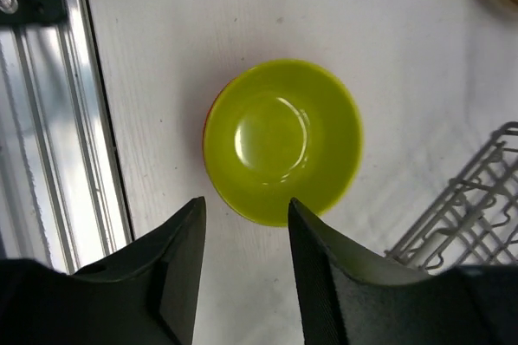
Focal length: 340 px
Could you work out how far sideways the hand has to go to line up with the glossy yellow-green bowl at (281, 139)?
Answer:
Right 2.9 cm.
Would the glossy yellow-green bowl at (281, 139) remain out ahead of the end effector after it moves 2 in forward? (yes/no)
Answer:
Yes.
